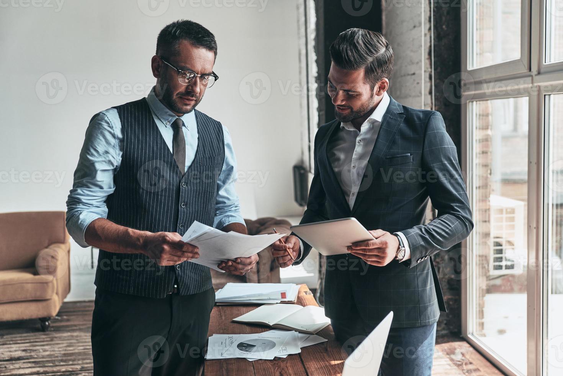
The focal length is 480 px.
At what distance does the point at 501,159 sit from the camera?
111 inches

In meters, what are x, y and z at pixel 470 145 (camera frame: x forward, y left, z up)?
(3.07, -1.21, 0.27)

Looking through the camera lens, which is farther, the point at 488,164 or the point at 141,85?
the point at 141,85

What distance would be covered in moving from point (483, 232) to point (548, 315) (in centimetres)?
74

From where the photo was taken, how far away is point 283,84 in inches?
221

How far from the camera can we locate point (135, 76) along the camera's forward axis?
199 inches

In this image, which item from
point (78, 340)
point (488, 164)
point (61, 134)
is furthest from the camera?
point (61, 134)

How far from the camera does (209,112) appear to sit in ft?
17.7

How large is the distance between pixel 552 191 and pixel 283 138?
142 inches

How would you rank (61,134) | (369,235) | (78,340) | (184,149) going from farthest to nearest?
1. (61,134)
2. (78,340)
3. (184,149)
4. (369,235)

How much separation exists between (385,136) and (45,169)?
4336 mm

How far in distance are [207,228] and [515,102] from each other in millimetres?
2083

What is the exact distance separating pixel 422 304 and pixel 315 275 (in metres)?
3.50

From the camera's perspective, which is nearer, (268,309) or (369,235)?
(369,235)

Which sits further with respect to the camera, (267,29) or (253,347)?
(267,29)

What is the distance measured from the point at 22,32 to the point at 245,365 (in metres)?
4.68

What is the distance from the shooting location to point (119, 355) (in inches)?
58.6

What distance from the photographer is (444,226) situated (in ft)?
4.70

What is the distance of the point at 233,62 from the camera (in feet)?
17.7

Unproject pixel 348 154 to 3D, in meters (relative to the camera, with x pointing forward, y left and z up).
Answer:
(1.63, -0.23, 0.11)

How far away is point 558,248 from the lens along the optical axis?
7.63ft

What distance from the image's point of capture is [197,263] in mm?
1616

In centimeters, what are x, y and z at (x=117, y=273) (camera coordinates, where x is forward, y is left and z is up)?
(152, 52, -27)
